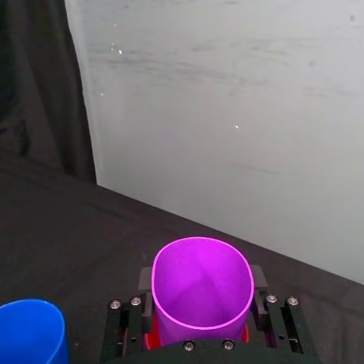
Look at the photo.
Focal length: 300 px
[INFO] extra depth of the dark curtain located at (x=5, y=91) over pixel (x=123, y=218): 12.2 inches
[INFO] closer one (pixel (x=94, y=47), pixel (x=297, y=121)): Pixel (x=297, y=121)
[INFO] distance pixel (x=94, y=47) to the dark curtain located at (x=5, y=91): 9.7 inches
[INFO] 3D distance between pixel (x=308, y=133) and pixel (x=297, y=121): 1.2 inches
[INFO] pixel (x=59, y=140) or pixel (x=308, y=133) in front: Pixel (x=308, y=133)
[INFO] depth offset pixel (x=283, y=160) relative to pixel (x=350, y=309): 12.8 inches
